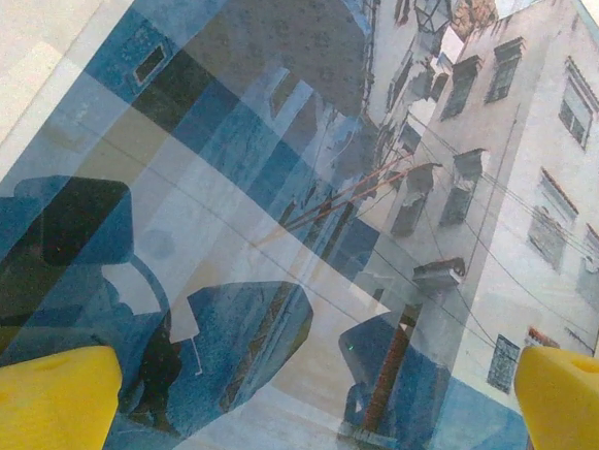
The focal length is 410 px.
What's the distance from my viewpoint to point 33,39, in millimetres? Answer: 90 millimetres
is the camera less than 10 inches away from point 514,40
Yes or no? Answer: yes
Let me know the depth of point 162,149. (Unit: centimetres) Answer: 10.3 centimetres
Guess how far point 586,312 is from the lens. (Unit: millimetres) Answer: 199 millimetres
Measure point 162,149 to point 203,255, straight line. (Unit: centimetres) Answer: 2.9 centimetres
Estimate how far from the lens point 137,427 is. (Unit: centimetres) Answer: 9.9 centimetres
